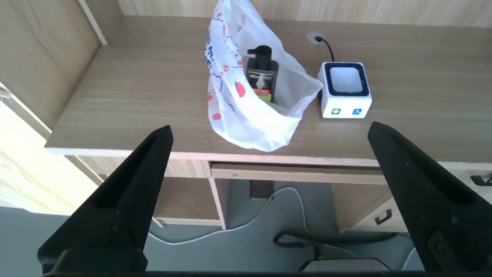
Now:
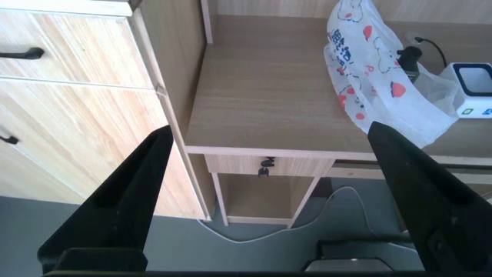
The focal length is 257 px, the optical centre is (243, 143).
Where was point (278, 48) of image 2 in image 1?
[173, 49]
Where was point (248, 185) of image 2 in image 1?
[183, 186]
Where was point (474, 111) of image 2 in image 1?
[342, 111]
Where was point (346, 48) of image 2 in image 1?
[210, 48]
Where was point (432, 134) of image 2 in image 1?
[279, 134]
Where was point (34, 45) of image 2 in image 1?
out of view
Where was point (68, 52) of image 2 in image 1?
out of view
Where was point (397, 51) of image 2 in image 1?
[248, 51]
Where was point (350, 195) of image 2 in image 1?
[291, 195]
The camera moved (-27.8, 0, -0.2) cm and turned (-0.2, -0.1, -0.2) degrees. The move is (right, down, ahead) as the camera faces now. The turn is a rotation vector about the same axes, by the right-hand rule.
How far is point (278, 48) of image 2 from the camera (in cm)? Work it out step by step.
Same point in image 1: (173, 49)
Lens distortion: small
Without the rotation = (173, 49) rotated by (0.2, 0.1, 0.2) degrees = (174, 48)
Shift in x = 174 - 278 = -104 px
Pixels from centre = 174 - 243 = -69 px
Depth = (focal length * move right - pixels from centre * move ahead) / shift = (257 * (-27.8) - (-69) * (-0.2)) / (-104) = (-7144.6 - 13.8) / (-104) = -7158.4 / (-104) = 68.8 cm
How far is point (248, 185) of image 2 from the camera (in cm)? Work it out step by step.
Same point in image 1: (183, 186)
Lens distortion: small
Without the rotation = (183, 186) rotated by (0.2, 0.1, 0.2) degrees = (183, 185)
Shift in x = 183 - 248 = -65 px
Pixels from centre = 183 - 243 = -60 px
Depth = (focal length * move right - pixels from centre * move ahead) / shift = (257 * (-27.8) - (-60) * (-0.2)) / (-65) = (-7144.6 - 12) / (-65) = -7156.6 / (-65) = 110.1 cm
